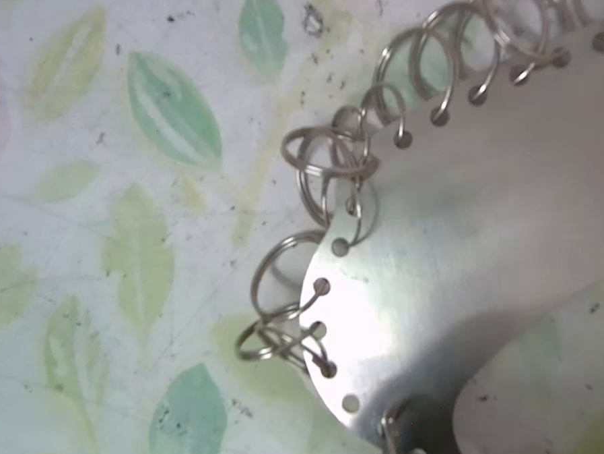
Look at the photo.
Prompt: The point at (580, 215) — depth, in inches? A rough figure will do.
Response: 4 inches

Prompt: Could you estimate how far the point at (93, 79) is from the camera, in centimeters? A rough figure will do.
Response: 14 centimeters

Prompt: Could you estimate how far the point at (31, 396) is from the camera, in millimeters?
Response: 160 millimeters

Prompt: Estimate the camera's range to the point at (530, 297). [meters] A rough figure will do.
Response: 0.10 meters

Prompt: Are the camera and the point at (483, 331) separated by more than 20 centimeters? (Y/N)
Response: N

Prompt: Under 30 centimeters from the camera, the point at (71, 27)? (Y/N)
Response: Y

